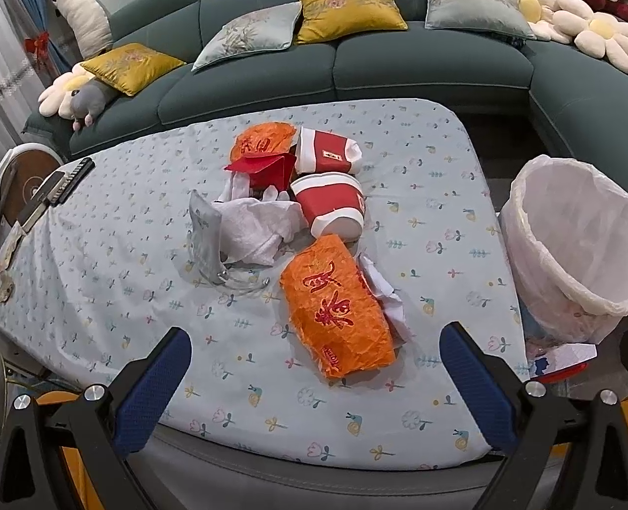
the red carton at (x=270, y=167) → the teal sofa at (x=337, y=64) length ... 27.9 inches
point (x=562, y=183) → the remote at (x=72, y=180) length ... 43.8 inches
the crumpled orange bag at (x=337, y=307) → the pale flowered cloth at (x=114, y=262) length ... 14.9 inches
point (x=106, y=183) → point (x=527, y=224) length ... 31.6 inches
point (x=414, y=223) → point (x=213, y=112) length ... 36.6 inches
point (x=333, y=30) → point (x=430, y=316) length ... 43.0 inches
